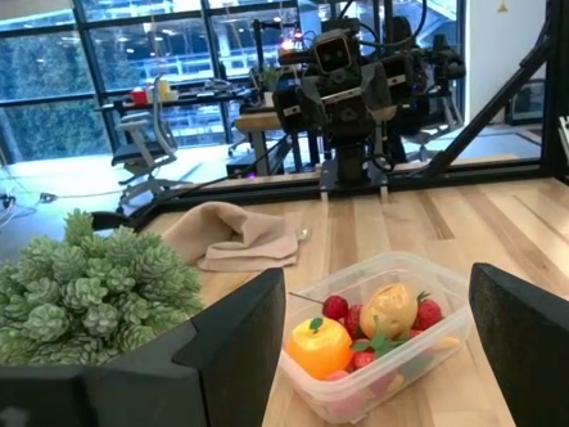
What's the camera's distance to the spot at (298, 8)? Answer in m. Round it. roughly 4.27 m
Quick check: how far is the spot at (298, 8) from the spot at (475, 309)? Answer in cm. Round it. roughly 469 cm
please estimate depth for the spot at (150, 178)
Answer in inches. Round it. roughly 154 in
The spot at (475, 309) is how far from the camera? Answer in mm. roughly 97 mm
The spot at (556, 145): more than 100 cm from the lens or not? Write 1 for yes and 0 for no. 0
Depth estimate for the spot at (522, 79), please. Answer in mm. roughly 653 mm
